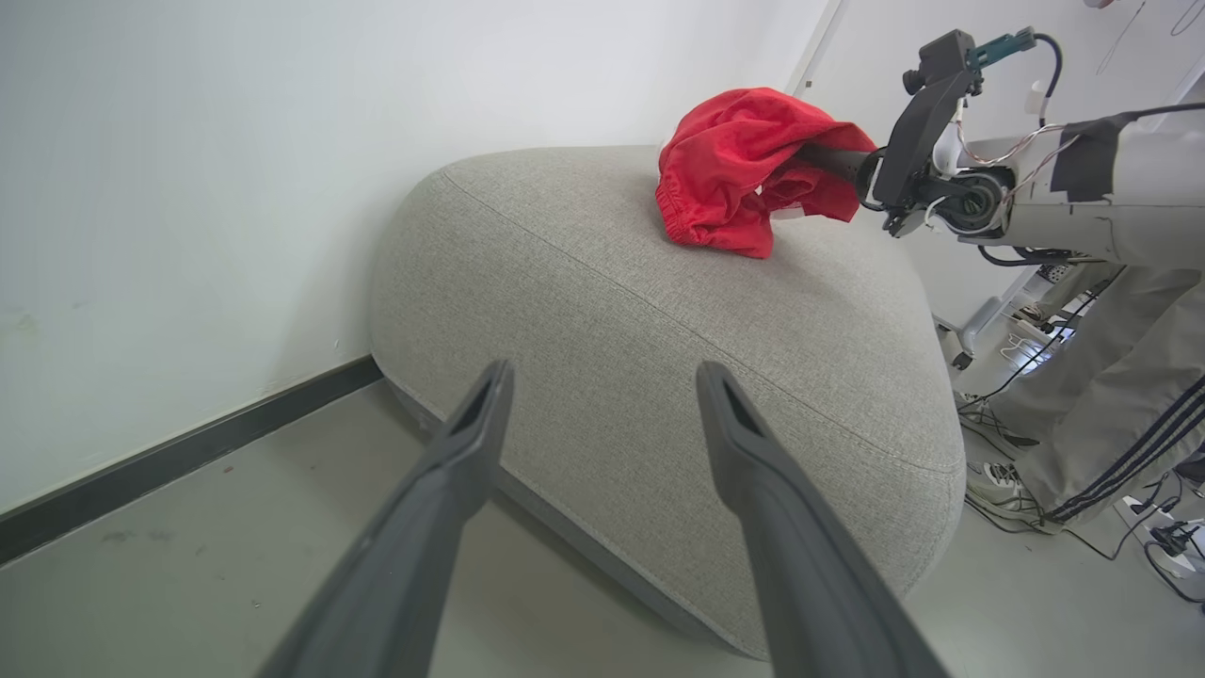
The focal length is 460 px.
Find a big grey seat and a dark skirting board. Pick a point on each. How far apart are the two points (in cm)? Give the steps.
Big grey seat: pixel (659, 311), depth ≈ 35.8 cm
Dark skirting board: pixel (189, 452), depth ≈ 42.7 cm
Difference in the image plane ≈ 47.0 cm
Depth difference = 42.7 − 35.8 = 6.9 cm
Straight-line distance = √(difference in the image plane² + depth difference²) = √(47.0² + 6.9²) = 47.5 cm
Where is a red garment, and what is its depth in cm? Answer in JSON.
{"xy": [734, 169], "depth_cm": 37.1}
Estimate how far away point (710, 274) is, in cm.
38.9
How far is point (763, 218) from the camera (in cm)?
42.0
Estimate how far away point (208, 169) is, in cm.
31.8
